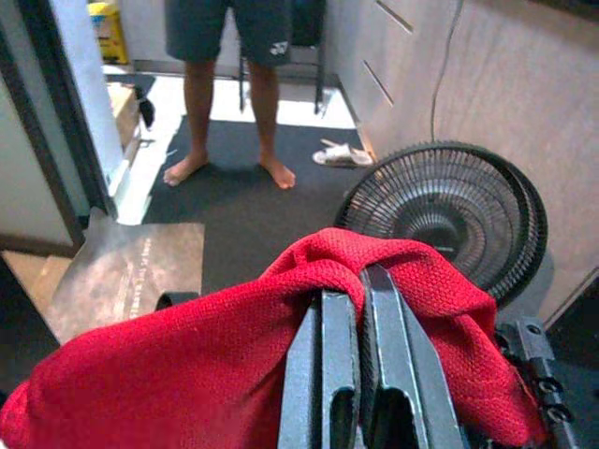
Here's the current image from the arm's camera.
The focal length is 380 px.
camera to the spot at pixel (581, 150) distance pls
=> Approx. 602 millimeters.
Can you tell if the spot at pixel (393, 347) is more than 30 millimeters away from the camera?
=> Yes.
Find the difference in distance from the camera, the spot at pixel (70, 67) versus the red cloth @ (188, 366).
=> Approx. 801 millimeters.
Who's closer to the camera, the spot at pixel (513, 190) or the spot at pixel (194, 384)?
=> The spot at pixel (194, 384).
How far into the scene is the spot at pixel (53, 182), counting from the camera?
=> Approx. 915 millimeters.
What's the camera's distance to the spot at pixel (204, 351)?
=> Approx. 106 millimeters.
